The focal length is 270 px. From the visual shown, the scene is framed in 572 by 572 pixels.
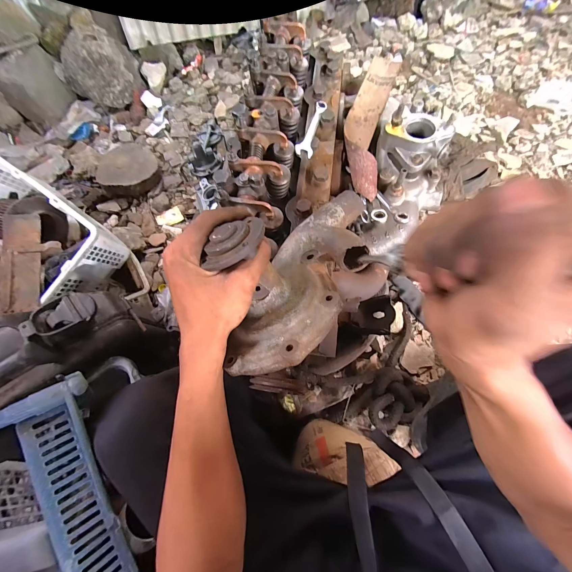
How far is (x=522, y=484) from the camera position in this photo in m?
0.218

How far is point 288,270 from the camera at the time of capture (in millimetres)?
292

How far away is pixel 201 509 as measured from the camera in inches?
8.88

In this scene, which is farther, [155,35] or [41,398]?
[155,35]

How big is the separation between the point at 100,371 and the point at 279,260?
16.49 inches

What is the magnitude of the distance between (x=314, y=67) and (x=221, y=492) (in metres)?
0.596

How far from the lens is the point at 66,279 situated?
0.626 m

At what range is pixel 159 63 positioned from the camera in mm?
1212

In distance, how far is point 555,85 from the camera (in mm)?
1079

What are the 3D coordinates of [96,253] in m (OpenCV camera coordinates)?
(-0.466, -0.079, 0.663)

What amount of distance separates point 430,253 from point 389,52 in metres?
1.626

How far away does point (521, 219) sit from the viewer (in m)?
0.096

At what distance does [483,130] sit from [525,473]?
130.9 cm

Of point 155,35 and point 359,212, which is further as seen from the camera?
point 155,35

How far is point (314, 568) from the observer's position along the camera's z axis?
0.322 metres

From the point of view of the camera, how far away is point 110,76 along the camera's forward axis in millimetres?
1079

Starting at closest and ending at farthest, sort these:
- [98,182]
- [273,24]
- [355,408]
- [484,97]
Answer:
[273,24] < [355,408] < [98,182] < [484,97]

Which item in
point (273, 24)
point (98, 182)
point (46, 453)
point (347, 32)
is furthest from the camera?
point (347, 32)

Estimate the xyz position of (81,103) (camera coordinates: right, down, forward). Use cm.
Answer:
(-86.0, -76.8, 113.7)

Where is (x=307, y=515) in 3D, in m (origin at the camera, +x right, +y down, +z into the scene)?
(0.027, 0.293, 0.344)

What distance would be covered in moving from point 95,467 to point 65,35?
1.525m

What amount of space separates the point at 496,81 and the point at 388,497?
1.633 metres

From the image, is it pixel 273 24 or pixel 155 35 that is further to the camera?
pixel 155 35
